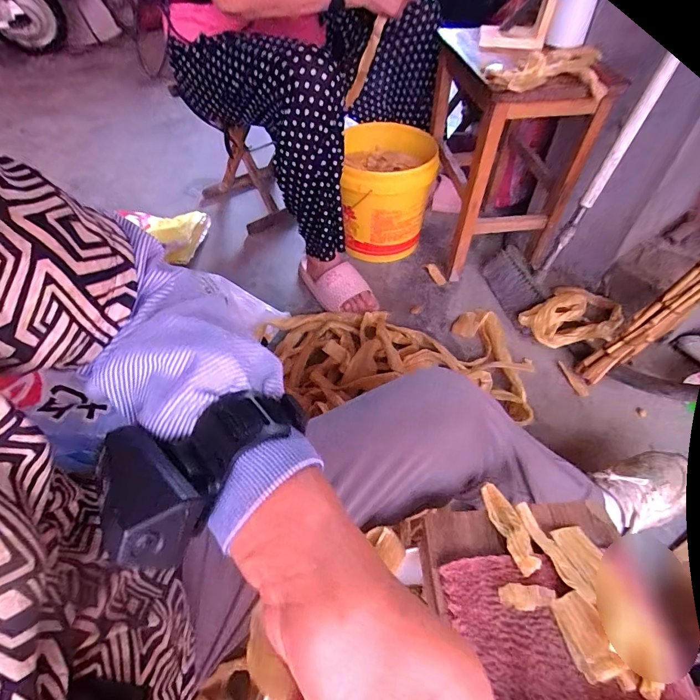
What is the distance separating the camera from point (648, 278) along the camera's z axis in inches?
32.93

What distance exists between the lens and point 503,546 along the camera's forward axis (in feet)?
1.057

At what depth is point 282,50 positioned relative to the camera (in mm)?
637

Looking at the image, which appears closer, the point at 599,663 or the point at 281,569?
the point at 281,569

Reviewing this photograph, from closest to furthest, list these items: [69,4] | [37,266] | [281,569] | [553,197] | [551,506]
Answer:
[281,569]
[37,266]
[551,506]
[553,197]
[69,4]

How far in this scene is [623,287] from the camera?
34.62 inches

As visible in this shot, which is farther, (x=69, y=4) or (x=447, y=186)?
(x=69, y=4)

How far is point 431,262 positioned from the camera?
3.391 ft

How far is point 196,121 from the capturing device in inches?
64.08

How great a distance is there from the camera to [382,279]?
38.88 inches

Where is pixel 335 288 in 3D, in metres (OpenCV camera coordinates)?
(-0.033, -0.137, 0.907)

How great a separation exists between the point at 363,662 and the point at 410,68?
3.637ft

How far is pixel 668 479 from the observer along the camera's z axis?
0.562 meters

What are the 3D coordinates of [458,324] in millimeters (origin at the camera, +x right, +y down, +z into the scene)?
(237, -55, 886)

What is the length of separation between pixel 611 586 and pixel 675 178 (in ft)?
2.610

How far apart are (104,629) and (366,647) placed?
0.623 ft

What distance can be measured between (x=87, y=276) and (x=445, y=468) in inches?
12.07

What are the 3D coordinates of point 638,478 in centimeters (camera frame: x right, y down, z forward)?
(39.8, 17.8, 56.0)

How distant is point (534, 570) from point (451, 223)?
1017mm

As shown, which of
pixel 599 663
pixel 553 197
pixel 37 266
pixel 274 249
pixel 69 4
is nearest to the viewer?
pixel 37 266

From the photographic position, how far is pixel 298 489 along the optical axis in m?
0.174

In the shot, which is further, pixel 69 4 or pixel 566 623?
pixel 69 4

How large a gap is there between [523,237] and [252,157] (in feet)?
2.506
